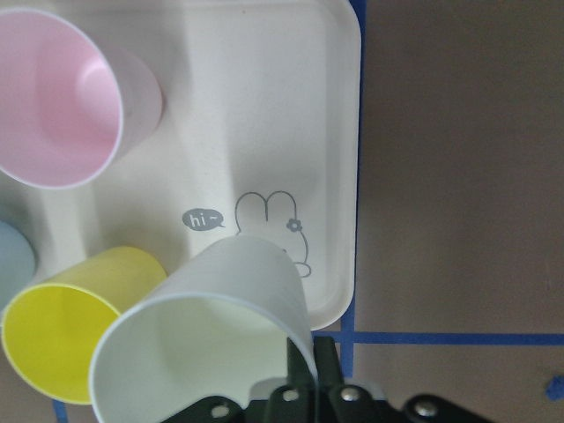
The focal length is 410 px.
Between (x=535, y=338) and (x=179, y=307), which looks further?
(x=535, y=338)

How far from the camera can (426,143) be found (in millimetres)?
257

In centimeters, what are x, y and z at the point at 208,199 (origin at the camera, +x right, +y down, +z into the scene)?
(-5.1, -0.9, 27.5)

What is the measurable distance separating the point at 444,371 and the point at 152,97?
0.28 m

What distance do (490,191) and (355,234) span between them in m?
0.09

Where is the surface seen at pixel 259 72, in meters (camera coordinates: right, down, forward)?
(-0.015, -0.085, 0.247)

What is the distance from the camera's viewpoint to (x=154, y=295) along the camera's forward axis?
14.9 centimetres

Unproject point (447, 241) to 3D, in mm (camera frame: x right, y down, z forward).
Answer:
(110, 19, 276)

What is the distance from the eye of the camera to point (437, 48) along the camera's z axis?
24.0 cm

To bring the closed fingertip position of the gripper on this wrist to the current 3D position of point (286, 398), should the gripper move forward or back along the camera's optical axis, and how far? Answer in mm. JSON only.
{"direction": "back", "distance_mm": 49}

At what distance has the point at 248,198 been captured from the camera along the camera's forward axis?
27.3 centimetres

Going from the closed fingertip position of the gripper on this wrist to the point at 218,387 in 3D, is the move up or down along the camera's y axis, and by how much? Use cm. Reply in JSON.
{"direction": "down", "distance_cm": 2.6}

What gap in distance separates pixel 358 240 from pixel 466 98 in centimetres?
11.1

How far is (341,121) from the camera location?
25.1 cm

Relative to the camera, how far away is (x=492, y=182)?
0.861ft

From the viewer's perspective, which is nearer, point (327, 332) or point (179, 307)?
point (179, 307)

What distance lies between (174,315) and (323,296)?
0.398ft

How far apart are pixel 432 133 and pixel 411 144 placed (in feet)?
0.05

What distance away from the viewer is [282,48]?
0.24 meters

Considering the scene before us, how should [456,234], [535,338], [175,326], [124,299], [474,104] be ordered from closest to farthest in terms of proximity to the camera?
[175,326] → [124,299] → [474,104] → [456,234] → [535,338]

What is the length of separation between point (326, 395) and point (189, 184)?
184mm

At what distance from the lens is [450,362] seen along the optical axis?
30.5 centimetres

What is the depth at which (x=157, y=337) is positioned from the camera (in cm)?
19.0

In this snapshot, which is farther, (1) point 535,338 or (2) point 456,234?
(1) point 535,338

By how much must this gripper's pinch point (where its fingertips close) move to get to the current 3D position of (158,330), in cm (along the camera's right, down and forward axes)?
(-7.1, -0.3, 3.1)

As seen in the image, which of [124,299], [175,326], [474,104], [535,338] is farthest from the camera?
[535,338]

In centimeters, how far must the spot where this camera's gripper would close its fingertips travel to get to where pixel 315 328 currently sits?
13.6
